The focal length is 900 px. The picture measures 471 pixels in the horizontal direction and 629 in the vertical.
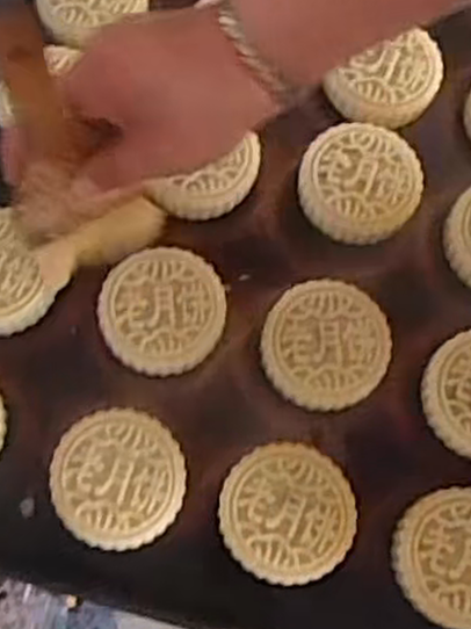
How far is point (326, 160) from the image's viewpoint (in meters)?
0.54

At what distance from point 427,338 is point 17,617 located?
0.28m

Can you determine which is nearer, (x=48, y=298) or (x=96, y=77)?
(x=96, y=77)

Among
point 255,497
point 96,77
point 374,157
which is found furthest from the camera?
point 374,157

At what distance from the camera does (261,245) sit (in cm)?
55.2

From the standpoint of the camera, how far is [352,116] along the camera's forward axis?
1.846 feet

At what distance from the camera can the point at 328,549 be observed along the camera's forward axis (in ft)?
1.59

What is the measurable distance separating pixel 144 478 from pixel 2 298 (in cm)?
12.9

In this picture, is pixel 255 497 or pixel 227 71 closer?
pixel 227 71

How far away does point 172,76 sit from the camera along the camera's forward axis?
399 mm

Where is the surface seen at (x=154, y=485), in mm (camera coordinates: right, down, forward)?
(-43, 91, 488)

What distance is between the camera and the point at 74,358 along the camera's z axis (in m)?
0.53

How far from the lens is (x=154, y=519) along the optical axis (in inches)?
19.09

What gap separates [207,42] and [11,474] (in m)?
0.26

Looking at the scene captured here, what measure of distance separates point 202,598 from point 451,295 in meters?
0.22

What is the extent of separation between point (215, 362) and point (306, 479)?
9.2 cm

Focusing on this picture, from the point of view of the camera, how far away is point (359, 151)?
54.5cm

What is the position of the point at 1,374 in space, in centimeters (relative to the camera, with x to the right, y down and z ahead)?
(-13.5, 3.4, 51.7)

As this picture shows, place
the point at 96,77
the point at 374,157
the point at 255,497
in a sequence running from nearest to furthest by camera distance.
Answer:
the point at 96,77, the point at 255,497, the point at 374,157

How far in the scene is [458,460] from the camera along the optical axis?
52.5cm

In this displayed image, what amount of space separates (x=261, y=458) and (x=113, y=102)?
20.9cm

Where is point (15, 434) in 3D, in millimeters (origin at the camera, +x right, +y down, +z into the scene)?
(-124, 68, 510)

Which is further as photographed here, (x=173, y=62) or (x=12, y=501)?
(x=12, y=501)
